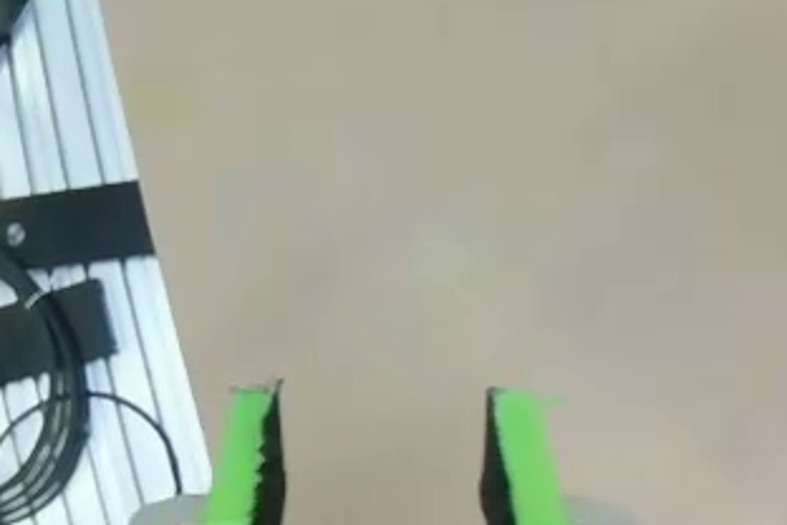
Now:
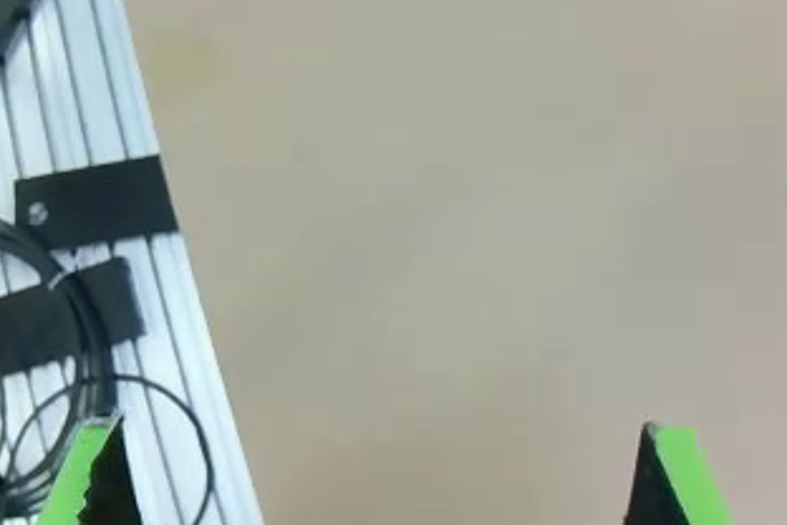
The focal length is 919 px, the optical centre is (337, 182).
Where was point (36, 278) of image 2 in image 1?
[13, 297]
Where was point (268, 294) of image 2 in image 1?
[240, 321]
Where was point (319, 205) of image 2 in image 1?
[289, 238]
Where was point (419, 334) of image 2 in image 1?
[382, 362]
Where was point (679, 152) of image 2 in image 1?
[631, 196]
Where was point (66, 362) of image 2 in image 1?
[41, 378]
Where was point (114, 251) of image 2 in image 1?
[89, 272]
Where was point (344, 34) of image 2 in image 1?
[317, 75]
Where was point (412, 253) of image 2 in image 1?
[377, 286]
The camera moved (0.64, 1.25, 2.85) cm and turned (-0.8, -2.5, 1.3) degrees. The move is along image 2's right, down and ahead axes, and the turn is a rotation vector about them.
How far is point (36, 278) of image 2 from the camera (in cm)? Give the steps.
Match in image 1: (13, 297)
Lens distortion: too large to triangulate
Depth by eye: about 66.3 cm
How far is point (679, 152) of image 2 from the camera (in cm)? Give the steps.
Match in image 1: (631, 196)
Lens distortion: too large to triangulate
Depth by eye: about 47.3 cm
